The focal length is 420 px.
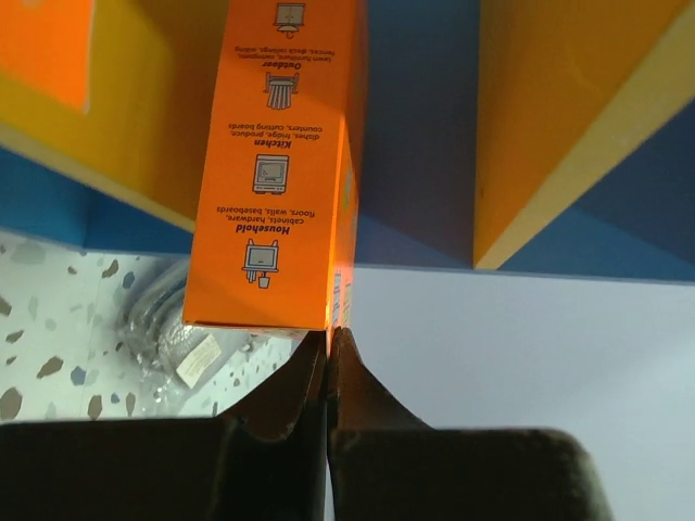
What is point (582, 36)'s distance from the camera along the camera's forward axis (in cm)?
7.8

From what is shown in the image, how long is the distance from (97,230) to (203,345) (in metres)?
0.122

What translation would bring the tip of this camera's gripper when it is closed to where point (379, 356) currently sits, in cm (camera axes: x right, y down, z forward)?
(5.6, 15.1, 65.6)

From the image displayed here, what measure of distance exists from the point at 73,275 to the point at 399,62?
10.14 inches

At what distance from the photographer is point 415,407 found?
2.566 ft

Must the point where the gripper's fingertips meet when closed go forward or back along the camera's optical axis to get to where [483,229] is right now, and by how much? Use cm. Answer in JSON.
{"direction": "forward", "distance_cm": 5.3}

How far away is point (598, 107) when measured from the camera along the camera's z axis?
0.231 feet

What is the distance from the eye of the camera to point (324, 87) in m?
0.119

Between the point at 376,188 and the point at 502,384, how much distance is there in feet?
2.050

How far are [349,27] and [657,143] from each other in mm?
204

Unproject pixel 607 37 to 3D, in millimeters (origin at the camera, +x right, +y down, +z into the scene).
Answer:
(40, -36, 66)

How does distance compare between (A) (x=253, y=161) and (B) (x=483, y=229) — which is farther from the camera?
(B) (x=483, y=229)

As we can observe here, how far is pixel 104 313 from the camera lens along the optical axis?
317 mm

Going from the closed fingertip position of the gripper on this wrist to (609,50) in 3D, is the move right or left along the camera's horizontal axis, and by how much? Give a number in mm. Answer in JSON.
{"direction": "right", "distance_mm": 48}

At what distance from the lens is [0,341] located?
23.8cm

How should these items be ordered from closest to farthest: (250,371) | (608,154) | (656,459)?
(608,154) → (250,371) → (656,459)

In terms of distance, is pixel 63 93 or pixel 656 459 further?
pixel 656 459

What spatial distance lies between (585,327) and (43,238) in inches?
30.99

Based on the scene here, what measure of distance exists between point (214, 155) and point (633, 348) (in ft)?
2.696

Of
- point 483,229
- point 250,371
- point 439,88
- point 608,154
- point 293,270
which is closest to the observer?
point 608,154

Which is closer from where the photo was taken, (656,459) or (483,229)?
(483,229)

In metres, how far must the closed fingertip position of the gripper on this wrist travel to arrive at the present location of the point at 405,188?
0.129

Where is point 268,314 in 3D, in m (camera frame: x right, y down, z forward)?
(-0.022, 0.013, 0.110)

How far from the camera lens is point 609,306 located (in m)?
0.745

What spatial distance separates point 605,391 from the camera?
72.4 centimetres

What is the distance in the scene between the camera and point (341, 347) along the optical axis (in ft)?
0.391

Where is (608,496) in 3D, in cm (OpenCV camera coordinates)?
(42.6, 38.9, 70.1)
